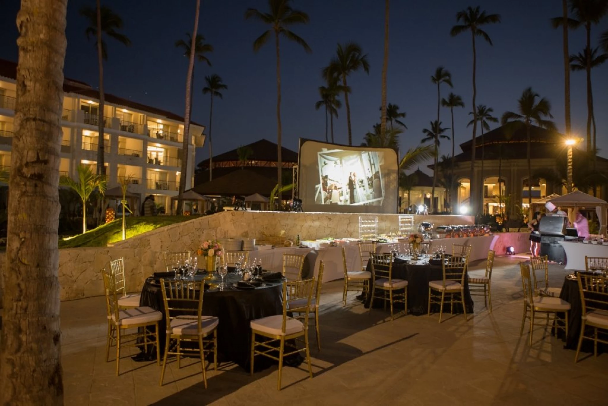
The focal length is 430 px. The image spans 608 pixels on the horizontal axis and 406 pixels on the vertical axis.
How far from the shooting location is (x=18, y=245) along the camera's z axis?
8.03 feet

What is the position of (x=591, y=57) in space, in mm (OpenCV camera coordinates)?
(18110, -9141, 27188)

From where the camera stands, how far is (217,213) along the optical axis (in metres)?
10.8

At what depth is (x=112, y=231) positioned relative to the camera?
1363 cm

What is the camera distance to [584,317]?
504 cm

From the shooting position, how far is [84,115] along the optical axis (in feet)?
88.5

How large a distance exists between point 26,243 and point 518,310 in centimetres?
770

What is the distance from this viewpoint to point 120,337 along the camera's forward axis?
453 cm

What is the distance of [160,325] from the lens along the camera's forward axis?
16.3 ft

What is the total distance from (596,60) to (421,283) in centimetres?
2837

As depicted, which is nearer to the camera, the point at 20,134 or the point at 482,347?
the point at 20,134

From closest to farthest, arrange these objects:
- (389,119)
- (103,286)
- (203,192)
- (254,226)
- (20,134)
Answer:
(20,134) < (103,286) < (254,226) < (203,192) < (389,119)

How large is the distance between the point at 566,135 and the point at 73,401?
21.0 m

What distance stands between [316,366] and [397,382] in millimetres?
907

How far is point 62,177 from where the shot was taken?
531 inches

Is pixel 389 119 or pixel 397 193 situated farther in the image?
pixel 389 119

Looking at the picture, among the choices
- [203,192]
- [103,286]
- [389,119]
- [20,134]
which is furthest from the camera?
[389,119]

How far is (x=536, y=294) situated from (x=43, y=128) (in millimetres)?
6500

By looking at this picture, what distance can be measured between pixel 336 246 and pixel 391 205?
6.75m

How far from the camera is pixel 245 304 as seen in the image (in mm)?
4750

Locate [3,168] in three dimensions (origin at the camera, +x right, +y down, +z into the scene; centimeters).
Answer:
(-1457, -166, 2095)

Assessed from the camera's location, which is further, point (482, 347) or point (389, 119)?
point (389, 119)

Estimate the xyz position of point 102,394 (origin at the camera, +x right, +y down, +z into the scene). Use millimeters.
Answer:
(-1826, 1732, 3908)
